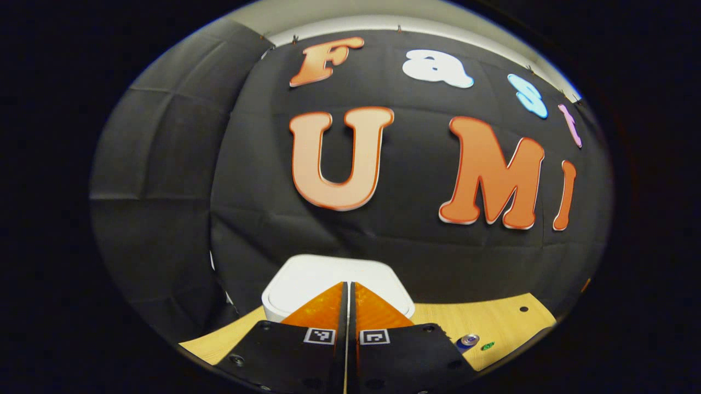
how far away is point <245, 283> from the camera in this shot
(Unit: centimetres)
58.0 cm
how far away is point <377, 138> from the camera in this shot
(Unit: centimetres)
44.5 cm
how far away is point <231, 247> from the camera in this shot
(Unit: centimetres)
56.5 cm
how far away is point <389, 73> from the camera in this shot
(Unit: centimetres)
42.8 cm
